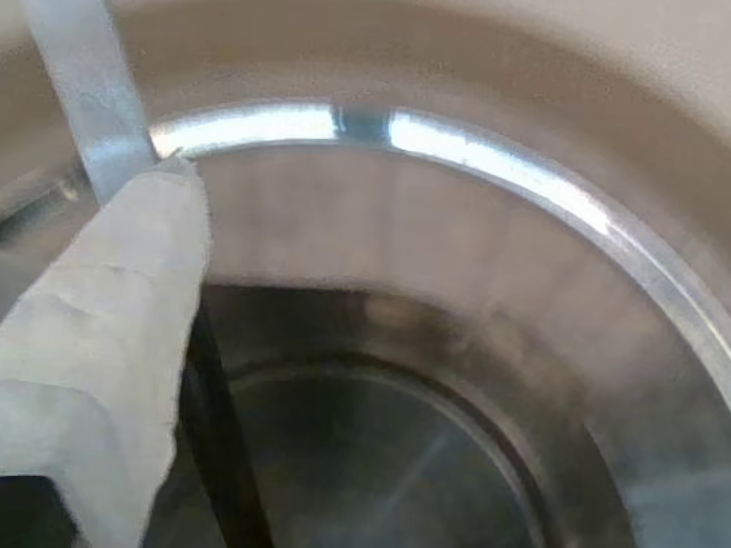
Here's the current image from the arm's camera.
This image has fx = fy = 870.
the depth at the spot at pixel column 573, row 195? Roughly is fine.
=> Approx. 0.21 metres.
Check: the spot at pixel column 12, row 147 nearer than 0.1 metres to camera? Yes or no?
=> No.
How distant is the spot at pixel column 12, row 147 from the spot at pixel column 683, row 194? Roughly is fine.
=> Approx. 0.17 metres.
Tell me the distance between the spot at pixel column 651, row 234 and the spot at pixel column 691, row 306. Roughly is fine.
=> Approx. 0.02 metres.
